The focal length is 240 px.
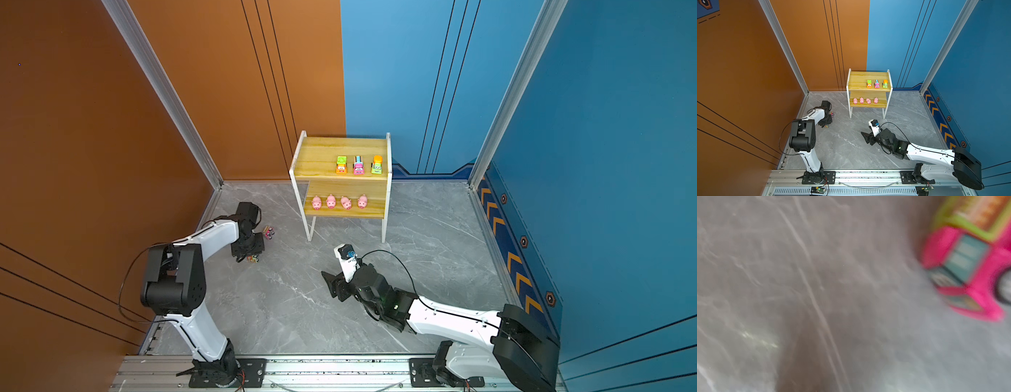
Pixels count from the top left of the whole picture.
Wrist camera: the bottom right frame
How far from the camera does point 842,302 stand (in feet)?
0.350

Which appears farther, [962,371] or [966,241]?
[962,371]

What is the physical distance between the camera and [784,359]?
0.106m

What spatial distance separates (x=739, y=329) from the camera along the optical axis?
0.102 meters

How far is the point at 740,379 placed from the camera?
0.105 metres

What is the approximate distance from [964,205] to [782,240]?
0.066 m

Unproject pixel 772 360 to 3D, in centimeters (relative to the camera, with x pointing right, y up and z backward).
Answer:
(-3.9, -3.0, -10.6)

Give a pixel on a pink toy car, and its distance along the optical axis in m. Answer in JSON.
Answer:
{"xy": [1010, 224], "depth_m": 0.084}

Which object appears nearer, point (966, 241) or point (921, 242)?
point (966, 241)

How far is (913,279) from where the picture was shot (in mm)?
109

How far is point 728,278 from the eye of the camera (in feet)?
0.327

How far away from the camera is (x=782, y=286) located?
0.338 feet

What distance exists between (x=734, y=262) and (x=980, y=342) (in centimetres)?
11.3

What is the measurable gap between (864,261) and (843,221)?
0.018m

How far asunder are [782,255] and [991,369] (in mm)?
102

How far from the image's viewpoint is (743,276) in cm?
10.0

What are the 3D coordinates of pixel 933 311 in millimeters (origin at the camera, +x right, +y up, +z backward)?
(32, -8, -111)
